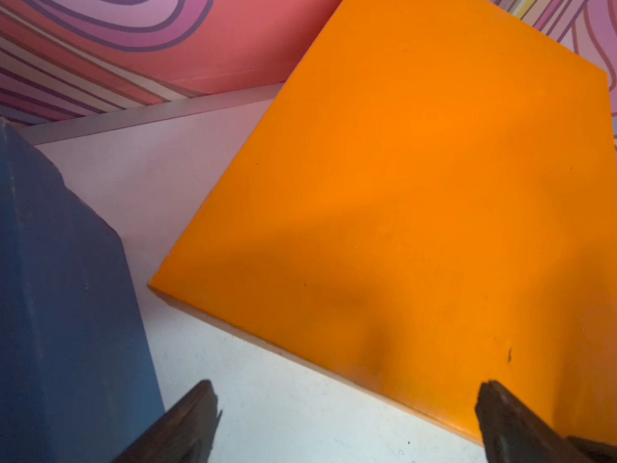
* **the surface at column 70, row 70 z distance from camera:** 0.272 m
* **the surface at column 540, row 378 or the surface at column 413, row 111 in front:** The surface at column 540, row 378
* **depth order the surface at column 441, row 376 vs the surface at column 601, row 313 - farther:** The surface at column 601, row 313
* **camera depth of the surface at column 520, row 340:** 0.138 m
